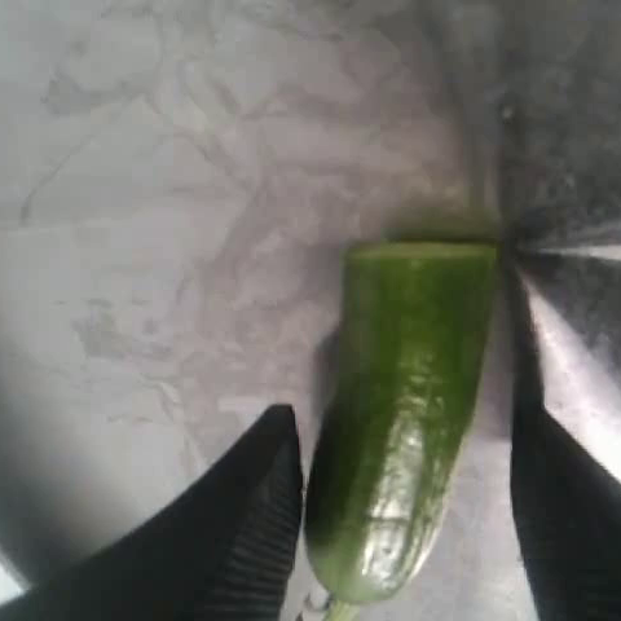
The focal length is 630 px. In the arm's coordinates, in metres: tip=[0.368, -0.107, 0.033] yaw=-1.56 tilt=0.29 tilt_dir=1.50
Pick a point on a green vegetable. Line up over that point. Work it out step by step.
Green vegetable: pixel (401, 390)
Spot straight below the gripper: (408, 451)
Gap right in the image ≈ 0.003 m
Gap up in the image ≈ 0.021 m
Image right, in the arm's axes = (cos(yaw), sin(yaw)) = (cos(-1.56), sin(-1.56)) = (0.011, -1.000)
Image up, in the arm's axes = (-sin(yaw), cos(yaw)) = (1.000, 0.011)
Move = gap right × image right + gap up × image up = 0.003 × (0.011, -1.000) + 0.021 × (1.000, 0.011) = (0.021, -0.003) m
Goal = tip + move = (0.368, -0.107) + (0.021, -0.003) = (0.389, -0.110) m
Length of the move = √(0.021² + (-0.003)²) = 0.021 m
Lined up before moving (within 0.02 m)? 0.021 ≥ 0.02, so no
